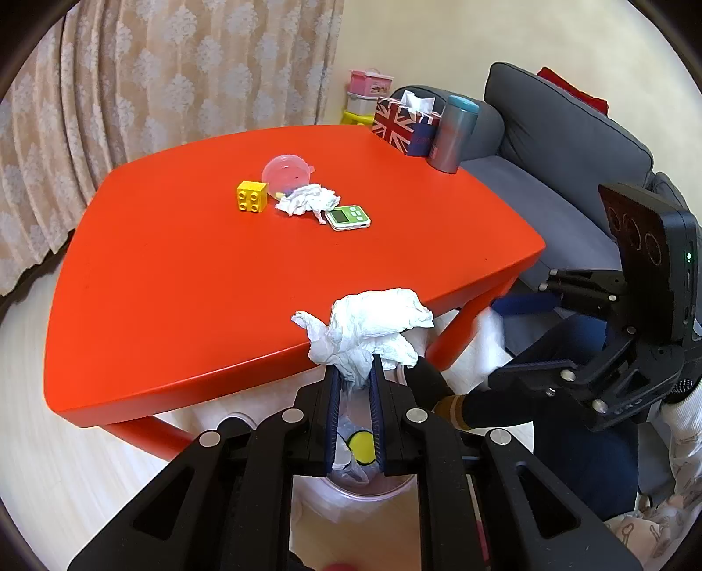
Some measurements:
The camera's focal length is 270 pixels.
I wonder if the Union Jack tissue box located at column 402, row 123 is further away from the camera than the yellow toy building brick located at column 251, row 196.
a) No b) Yes
b)
For the green-and-white digital timer located at column 348, row 218 and the glossy orange tabletop located at column 219, row 286, whose distance to the camera is larger?
a) the glossy orange tabletop b) the green-and-white digital timer
b)
I need to know which is nearer the camera, the grey-and-teal tumbler located at column 452, row 133 or the crumpled white paper tissue located at column 368, row 330.
a) the grey-and-teal tumbler b) the crumpled white paper tissue
b)
